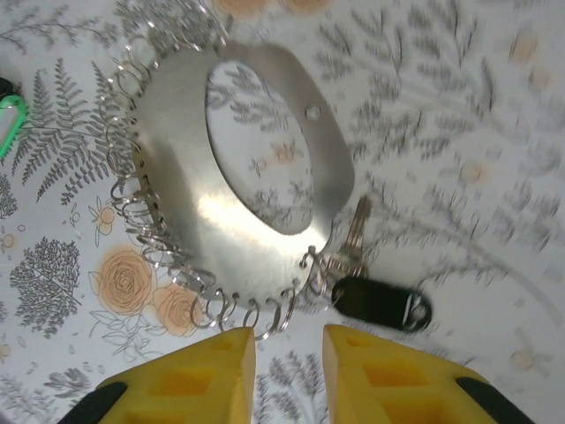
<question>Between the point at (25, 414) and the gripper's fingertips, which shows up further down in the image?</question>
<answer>The point at (25, 414).</answer>
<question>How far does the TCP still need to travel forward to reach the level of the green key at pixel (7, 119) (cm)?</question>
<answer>18 cm.</answer>
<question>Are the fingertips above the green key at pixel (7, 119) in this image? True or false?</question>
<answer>False.</answer>
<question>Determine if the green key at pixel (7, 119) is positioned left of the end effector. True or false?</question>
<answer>True.</answer>
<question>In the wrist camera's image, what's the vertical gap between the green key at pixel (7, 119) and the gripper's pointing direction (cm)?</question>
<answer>Up 3 cm.</answer>
